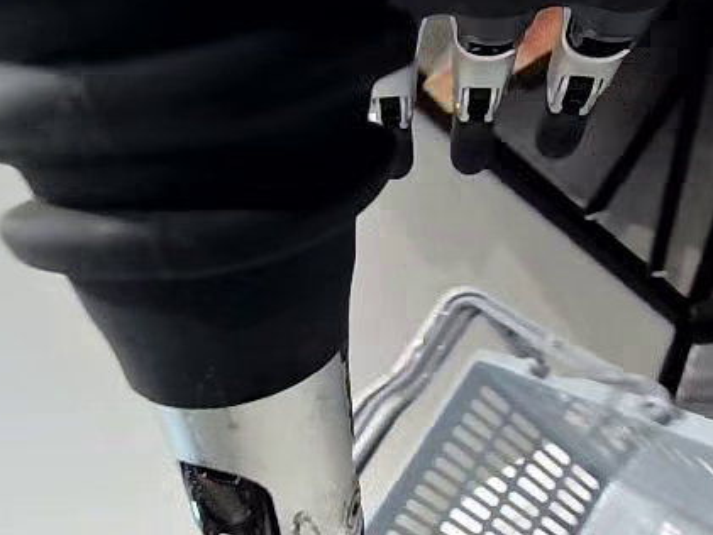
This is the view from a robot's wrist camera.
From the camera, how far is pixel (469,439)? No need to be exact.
45 centimetres
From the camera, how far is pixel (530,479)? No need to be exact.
46 centimetres
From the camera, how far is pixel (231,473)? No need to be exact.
8 centimetres
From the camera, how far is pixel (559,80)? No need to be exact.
15 centimetres
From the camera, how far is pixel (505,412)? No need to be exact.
46 centimetres
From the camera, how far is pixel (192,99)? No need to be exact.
5 centimetres
